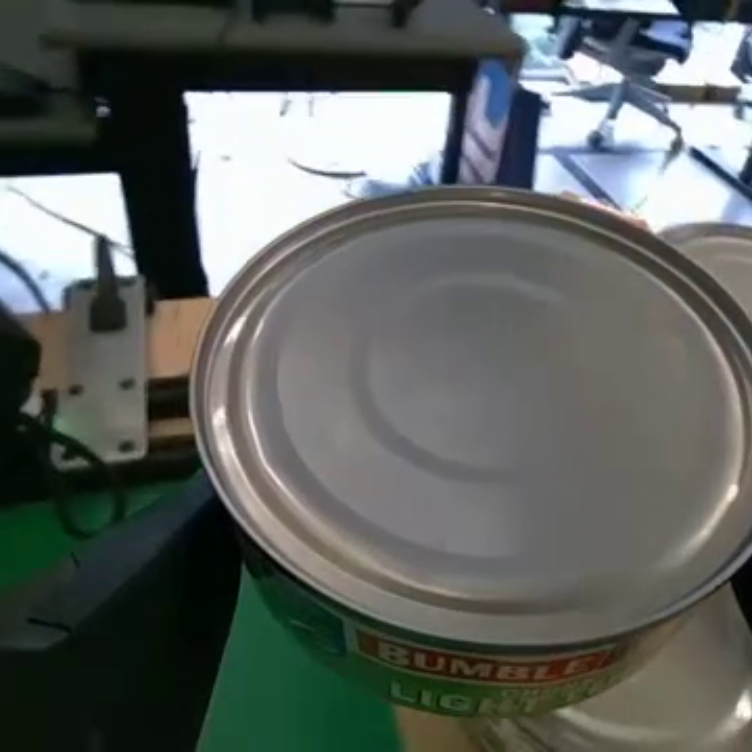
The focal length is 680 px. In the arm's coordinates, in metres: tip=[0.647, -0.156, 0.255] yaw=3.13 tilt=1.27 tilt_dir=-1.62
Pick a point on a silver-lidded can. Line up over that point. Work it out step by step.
Silver-lidded can: at (487, 429)
Spot straight below the gripper: (493, 490)
Gap right in the picture ~ -0.006 m
Gap up in the picture ~ -0.008 m, ignoring height (the point only appears above the landing spot because of the viewpoint)
Picture right, in the arm's axes = (cos(yaw), sin(yaw)) = (cos(3.13), sin(3.13)) = (-1.000, 0.012)
Picture up, in the arm's axes = (-sin(yaw), cos(yaw)) = (-0.012, -1.000)
Move = gap right * picture right + gap up * picture up = -0.006 * (-1.000, 0.012) + (-0.008) * (-0.012, -1.000) = (0.006, 0.008) m
New position = tip + move = (0.647, -0.156) + (0.006, 0.008) = (0.653, -0.148) m
Distance to move = sqrt(0.006**2 + 0.008**2) = 0.010 m
Already lined up (within 0.02 m)? 0.010 < 0.02, so yes
